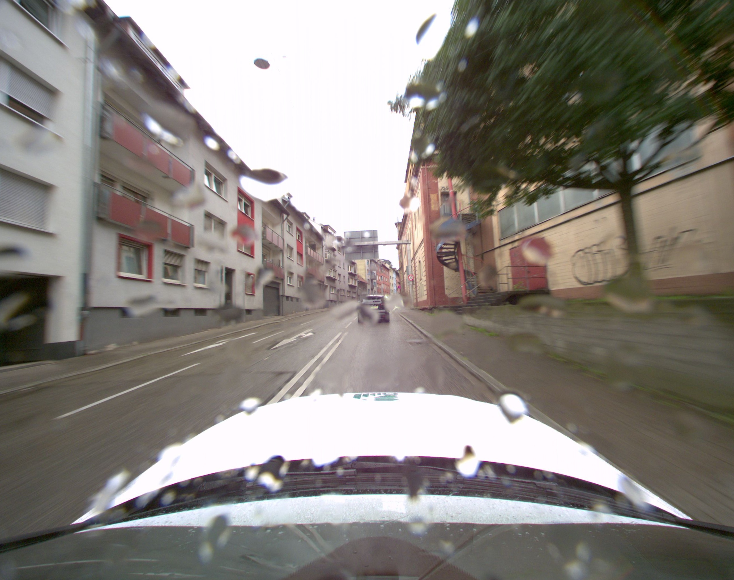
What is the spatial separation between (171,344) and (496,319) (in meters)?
11.9

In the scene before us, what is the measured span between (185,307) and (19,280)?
5.16m

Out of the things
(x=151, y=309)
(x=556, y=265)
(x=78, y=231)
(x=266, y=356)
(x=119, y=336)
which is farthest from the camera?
(x=556, y=265)

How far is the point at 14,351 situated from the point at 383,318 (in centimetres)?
1289

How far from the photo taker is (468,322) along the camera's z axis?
11.3 metres

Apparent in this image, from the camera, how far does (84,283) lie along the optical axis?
846 centimetres

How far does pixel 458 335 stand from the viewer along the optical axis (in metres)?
9.65

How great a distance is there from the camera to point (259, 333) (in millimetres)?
13143

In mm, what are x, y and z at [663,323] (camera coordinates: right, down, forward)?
(3653, 437, 3450)

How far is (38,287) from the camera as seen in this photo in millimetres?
7986

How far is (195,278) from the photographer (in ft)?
45.9

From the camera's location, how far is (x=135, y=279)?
10306mm

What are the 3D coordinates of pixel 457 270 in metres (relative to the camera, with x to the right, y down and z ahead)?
(5.70, -1.17, 18.35)

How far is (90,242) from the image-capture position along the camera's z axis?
8.65 m

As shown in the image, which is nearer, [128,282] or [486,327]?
[486,327]

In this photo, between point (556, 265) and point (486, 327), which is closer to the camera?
point (486, 327)

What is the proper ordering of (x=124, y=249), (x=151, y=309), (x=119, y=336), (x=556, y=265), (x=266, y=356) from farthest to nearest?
(x=556, y=265) > (x=151, y=309) > (x=124, y=249) > (x=119, y=336) > (x=266, y=356)

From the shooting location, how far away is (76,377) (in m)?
6.41

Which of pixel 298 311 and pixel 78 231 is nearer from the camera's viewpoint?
pixel 78 231

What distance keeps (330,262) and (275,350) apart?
3903cm

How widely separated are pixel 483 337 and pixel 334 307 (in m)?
42.0

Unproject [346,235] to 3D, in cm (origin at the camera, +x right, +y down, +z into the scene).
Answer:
(-262, -544, 2840)

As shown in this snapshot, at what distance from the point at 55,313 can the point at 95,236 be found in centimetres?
250
